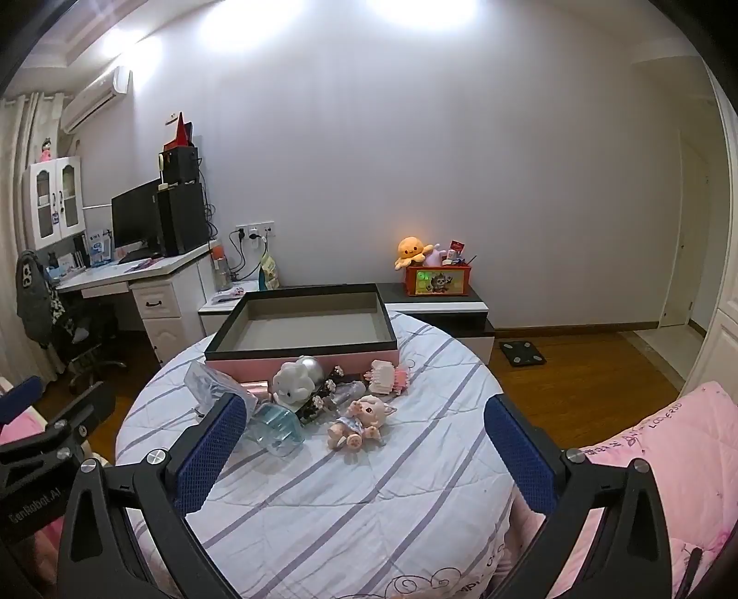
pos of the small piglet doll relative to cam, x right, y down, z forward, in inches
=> (0.0, 4.6, 11.8)
